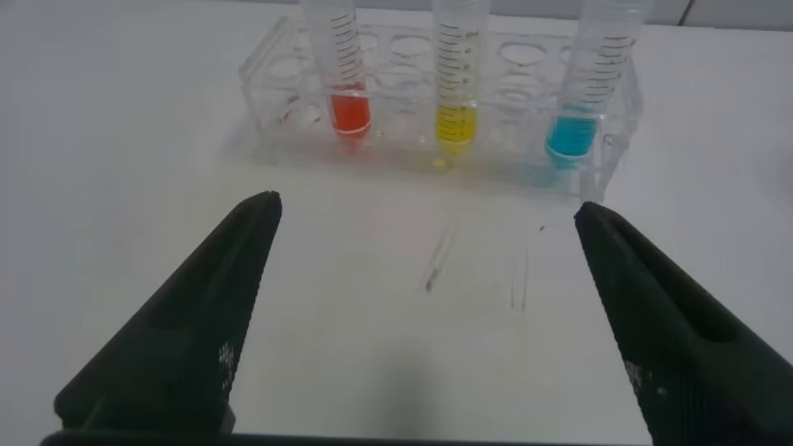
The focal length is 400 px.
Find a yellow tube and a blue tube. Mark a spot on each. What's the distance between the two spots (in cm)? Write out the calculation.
Yellow tube: pixel (456, 81), depth: about 23.0 cm
Blue tube: pixel (585, 93), depth: about 21.8 cm
Gap in the image plane: about 6.9 cm
Depth gap = 23.0 - 21.8 = 1.2 cm
Straight-line distance = sqrt(gap in the image plane^2 + depth gap^2) = sqrt(6.9^2 + 1.2^2) = 7.0 cm
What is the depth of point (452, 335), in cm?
21.7
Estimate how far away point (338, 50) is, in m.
0.229
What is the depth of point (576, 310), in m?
0.222
